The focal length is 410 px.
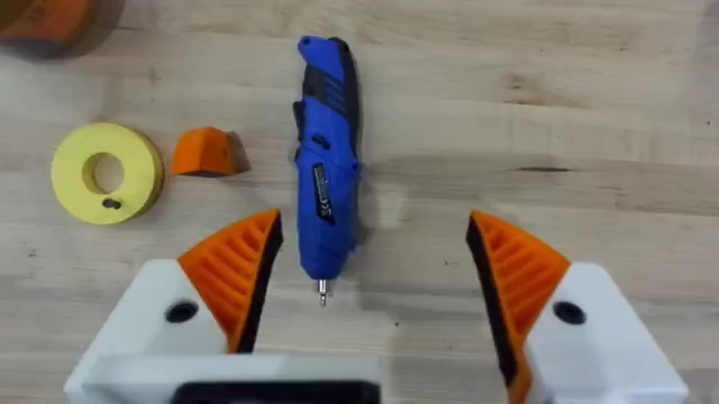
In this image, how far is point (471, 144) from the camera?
1.238ft

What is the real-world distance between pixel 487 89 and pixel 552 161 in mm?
90

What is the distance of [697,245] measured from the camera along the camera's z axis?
15.01 inches

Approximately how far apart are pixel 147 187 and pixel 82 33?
0.152m

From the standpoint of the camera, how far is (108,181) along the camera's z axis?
37.1 centimetres

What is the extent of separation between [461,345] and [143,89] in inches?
14.73

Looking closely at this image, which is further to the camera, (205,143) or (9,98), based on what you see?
(9,98)

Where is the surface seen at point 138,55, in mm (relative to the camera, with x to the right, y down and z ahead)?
(-205, -128, 372)

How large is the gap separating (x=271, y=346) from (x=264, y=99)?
0.227 metres

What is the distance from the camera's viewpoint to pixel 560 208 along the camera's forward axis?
379mm

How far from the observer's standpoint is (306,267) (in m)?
0.341

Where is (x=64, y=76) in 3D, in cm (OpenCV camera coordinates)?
(-27.2, -10.8, 37.1)

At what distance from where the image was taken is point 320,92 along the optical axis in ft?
1.113

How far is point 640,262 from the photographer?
381 mm

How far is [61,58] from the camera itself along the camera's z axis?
371 mm

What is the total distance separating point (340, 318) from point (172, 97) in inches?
10.01

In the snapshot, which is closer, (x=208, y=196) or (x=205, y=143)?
(x=205, y=143)

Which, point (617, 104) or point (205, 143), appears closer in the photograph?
point (205, 143)

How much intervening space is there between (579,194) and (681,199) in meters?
0.096

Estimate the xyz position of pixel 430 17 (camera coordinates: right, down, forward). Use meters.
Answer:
(0.061, -0.164, 0.376)

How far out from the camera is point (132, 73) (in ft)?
1.221
